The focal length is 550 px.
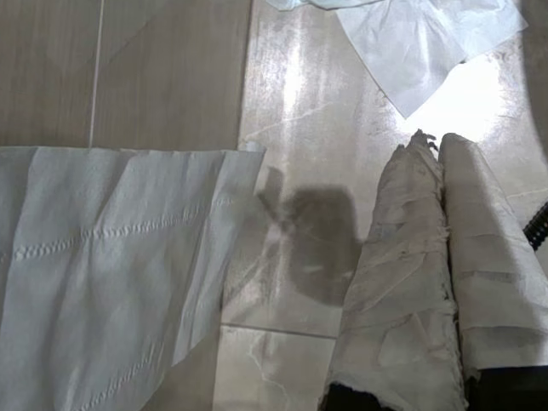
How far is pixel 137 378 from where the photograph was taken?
0.685 ft

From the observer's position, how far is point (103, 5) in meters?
0.336

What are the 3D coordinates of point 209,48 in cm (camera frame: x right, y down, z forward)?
(-5.3, -13.7, 49.3)

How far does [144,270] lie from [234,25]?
40.5 cm

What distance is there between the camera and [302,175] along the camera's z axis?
594mm

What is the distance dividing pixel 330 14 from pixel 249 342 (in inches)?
14.30

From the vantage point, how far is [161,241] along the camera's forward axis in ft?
0.664

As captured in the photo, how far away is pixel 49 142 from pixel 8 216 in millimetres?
201

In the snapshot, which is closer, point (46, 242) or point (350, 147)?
point (46, 242)

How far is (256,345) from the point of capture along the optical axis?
619 millimetres

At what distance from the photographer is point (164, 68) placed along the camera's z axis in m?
0.417

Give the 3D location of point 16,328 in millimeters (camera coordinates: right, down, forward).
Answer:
(-56, 28, 137)

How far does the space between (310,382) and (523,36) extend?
440 mm

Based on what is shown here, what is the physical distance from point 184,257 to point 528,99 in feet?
1.494

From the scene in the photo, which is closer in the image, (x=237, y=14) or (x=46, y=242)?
(x=46, y=242)

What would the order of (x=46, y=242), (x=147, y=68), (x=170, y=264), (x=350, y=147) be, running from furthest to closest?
(x=350, y=147)
(x=147, y=68)
(x=170, y=264)
(x=46, y=242)

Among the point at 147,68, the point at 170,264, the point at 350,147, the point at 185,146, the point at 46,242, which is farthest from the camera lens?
the point at 350,147

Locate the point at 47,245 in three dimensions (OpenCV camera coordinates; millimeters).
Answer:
(-52, 9, 142)

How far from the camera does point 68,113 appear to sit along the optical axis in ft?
1.062

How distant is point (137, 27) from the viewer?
1.225 feet

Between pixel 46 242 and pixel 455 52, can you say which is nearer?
pixel 46 242

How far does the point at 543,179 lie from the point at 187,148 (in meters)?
0.359

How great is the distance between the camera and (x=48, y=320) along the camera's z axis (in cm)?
14.9
